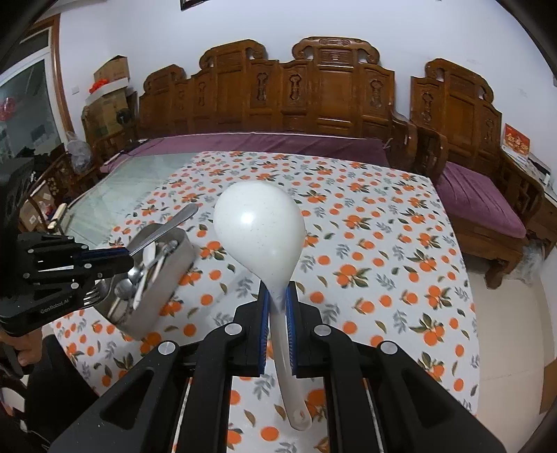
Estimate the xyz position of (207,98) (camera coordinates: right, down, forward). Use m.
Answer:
(-0.504, -0.990, 1.267)

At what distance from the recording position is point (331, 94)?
102.6 cm

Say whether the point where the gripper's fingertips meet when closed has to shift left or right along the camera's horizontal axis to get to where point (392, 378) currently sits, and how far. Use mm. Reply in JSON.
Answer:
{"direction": "right", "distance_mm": 35}

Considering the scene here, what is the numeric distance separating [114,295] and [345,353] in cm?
41.7

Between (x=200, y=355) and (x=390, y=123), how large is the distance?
4.344 ft

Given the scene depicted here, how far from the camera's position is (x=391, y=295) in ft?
0.965

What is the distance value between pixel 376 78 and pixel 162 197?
1231 mm

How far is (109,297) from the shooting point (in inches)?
11.57

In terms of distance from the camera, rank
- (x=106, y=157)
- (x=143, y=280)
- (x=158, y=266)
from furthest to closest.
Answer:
(x=106, y=157) → (x=158, y=266) → (x=143, y=280)

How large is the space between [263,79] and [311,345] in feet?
4.781

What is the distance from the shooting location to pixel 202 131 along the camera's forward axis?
1401 mm

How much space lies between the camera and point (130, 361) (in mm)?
228

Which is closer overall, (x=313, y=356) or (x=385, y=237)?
(x=313, y=356)

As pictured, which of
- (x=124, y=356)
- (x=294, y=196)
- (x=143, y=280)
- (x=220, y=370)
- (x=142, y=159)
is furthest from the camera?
(x=142, y=159)

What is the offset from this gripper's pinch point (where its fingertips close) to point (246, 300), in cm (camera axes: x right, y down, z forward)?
(-4.8, 6.2, 18.2)

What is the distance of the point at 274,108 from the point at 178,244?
113.8 centimetres

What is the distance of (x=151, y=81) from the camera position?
129.3 centimetres

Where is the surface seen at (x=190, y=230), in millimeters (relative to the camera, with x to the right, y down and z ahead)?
(-185, -9, 435)

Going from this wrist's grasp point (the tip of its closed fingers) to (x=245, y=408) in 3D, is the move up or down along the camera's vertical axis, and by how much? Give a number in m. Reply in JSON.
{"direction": "down", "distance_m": 0.173}

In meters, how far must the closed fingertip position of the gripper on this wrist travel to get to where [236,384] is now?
0.183

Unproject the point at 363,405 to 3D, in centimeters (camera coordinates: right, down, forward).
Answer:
(2.4, 4.7, 4.2)

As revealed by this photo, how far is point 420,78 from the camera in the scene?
77.0 centimetres

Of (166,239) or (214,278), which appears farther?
(166,239)

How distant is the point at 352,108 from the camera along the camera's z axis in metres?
1.024

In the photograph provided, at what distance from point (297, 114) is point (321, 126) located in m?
0.160

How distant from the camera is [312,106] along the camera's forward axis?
1099 millimetres

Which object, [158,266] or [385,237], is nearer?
[158,266]
